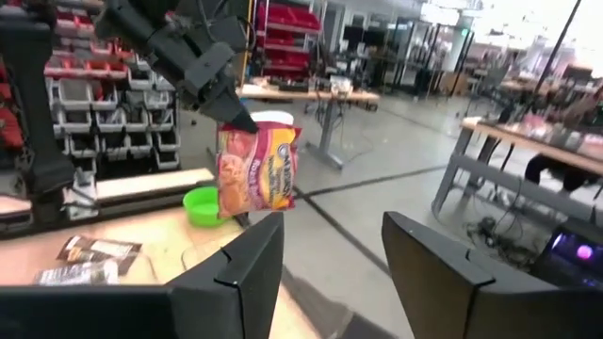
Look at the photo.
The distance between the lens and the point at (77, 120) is 1.9 meters.
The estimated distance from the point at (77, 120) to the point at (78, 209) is 1.6 meters.
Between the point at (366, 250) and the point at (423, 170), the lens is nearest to the point at (366, 250).
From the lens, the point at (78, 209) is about 0.7 meters away.
